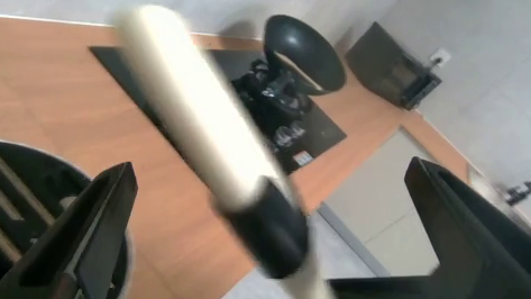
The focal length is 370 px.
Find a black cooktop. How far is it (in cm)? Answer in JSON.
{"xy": [322, 134], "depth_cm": 102.7}
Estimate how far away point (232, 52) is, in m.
1.022
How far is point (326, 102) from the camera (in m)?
1.197
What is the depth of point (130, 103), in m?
0.638
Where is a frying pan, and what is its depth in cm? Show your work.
Pixel: (300, 53)
Edge pixels: (266, 26), (340, 88)
Apparent span = √((340 − 266)² + (88 − 26)²) = 97 px
Physical span ≈ 25.1 cm
Depth = focal length × physical span / apparent span = 370 × 25.1 / 97 = 95.7 cm
